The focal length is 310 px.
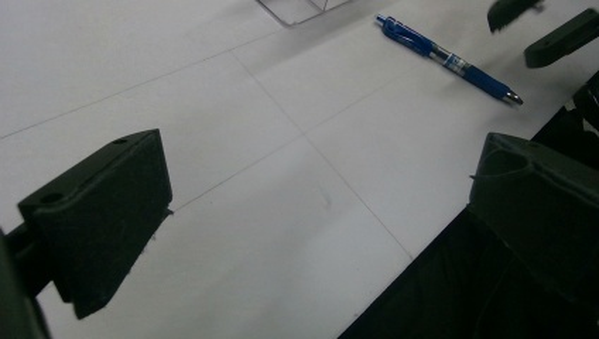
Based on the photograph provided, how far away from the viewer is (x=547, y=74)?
30.4 cm

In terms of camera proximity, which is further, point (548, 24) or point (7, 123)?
point (548, 24)

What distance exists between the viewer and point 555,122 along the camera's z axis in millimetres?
287

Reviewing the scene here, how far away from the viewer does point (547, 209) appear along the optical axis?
6.5cm

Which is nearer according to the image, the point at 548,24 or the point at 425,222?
the point at 425,222

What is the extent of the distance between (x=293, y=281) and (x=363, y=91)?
0.156 meters

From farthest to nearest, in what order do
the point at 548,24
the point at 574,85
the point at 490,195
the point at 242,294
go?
the point at 548,24
the point at 574,85
the point at 242,294
the point at 490,195

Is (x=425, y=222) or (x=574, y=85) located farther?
(x=574, y=85)

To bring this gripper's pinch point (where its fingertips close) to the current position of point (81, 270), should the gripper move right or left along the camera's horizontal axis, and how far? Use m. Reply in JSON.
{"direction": "left", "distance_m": 0.047}

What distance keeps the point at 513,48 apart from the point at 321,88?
0.738ft

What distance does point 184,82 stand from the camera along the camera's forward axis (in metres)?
0.215

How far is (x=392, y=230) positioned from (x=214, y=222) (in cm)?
10.9

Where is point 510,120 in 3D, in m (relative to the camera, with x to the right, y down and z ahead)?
(0.183, -0.042, 0.263)

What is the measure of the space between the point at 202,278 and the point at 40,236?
0.116 metres

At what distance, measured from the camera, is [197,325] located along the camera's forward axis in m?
0.150

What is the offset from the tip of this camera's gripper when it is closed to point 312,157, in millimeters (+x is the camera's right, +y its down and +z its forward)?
(4, -4, 99)

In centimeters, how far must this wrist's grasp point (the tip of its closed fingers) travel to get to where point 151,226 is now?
5.5

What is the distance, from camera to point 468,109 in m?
0.259

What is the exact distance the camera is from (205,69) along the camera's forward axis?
224 millimetres

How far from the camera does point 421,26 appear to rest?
0.300 m

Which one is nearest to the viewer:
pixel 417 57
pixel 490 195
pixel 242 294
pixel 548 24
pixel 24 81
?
pixel 490 195

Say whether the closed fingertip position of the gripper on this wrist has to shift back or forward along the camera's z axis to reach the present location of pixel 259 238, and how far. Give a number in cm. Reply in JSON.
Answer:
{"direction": "forward", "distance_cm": 6.8}

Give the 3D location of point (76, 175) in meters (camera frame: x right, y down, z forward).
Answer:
(-0.046, 0.001, 0.063)

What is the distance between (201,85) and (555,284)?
0.701 ft

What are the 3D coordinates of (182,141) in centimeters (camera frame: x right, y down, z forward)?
(-7.4, -1.8, 19.4)

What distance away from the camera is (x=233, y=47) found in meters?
0.240

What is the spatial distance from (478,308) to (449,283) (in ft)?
0.085
